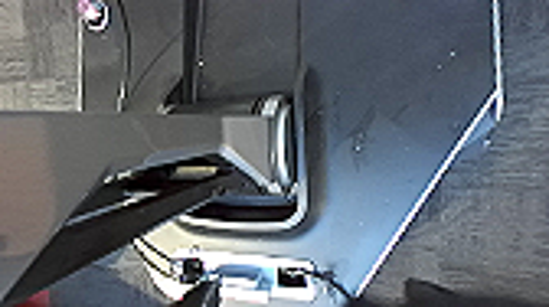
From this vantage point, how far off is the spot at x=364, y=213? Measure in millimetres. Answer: approx. 376 mm
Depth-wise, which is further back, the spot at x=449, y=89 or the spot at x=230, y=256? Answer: the spot at x=230, y=256
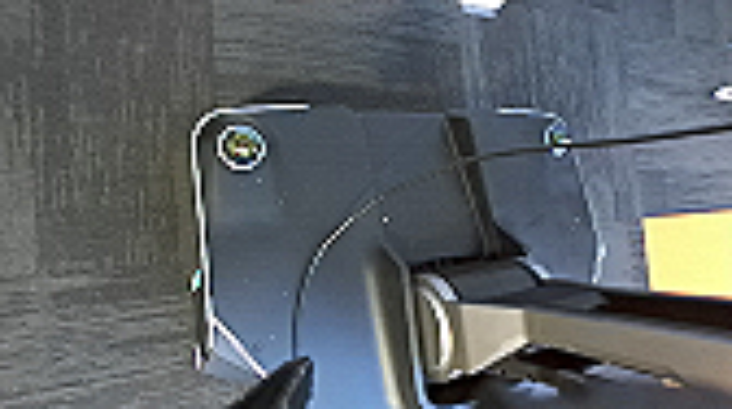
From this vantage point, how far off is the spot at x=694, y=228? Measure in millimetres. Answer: approx. 1094 mm
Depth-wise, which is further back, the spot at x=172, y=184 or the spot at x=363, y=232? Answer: the spot at x=172, y=184
